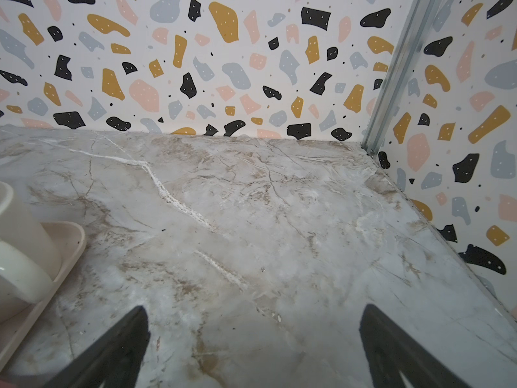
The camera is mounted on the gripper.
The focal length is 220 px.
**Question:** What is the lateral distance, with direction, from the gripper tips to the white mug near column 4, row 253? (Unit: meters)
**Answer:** 0.170 m to the left

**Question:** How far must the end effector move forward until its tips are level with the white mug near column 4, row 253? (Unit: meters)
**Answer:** 0.050 m

